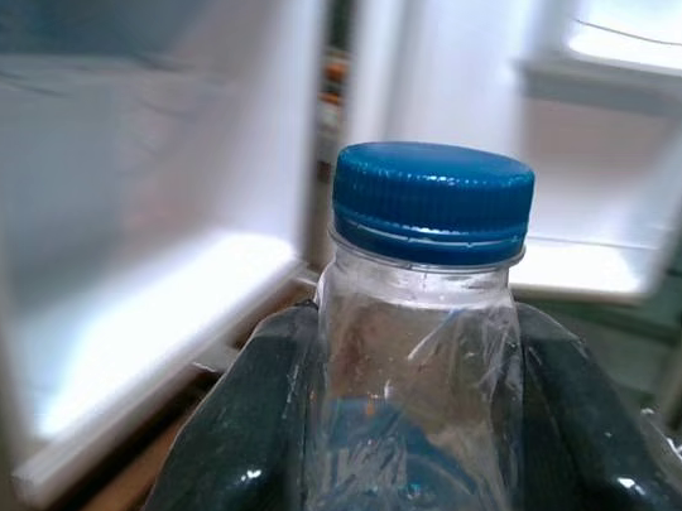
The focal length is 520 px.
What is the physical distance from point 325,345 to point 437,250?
0.083 ft

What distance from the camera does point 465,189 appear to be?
0.217 feet

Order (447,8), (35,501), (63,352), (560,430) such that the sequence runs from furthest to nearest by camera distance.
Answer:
(447,8), (63,352), (35,501), (560,430)

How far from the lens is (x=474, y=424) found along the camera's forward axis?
77mm

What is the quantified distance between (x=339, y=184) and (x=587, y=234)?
0.556m

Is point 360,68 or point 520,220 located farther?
point 360,68

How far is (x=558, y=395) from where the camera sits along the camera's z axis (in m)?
0.066

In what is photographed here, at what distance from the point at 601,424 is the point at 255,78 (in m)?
0.495

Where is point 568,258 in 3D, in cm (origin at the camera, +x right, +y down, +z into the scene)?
(25.2, 0.3, 55.9)

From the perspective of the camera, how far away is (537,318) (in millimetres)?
83

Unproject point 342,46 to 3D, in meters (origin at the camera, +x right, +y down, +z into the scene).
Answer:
(0.002, -0.187, 0.466)

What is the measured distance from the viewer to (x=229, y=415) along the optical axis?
0.206ft

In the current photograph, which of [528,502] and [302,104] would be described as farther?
[302,104]

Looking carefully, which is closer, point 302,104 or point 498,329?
point 498,329

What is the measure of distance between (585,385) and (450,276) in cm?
2.3

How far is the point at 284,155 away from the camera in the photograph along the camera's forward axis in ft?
1.719

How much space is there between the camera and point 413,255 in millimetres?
70

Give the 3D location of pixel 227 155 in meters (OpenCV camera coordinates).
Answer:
(-0.117, -0.103, 0.544)

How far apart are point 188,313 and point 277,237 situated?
0.151 metres

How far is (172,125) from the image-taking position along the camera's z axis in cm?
54.3

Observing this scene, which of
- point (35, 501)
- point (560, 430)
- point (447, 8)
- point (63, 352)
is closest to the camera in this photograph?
point (560, 430)

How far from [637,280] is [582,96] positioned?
212mm

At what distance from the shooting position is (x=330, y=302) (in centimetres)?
8.2
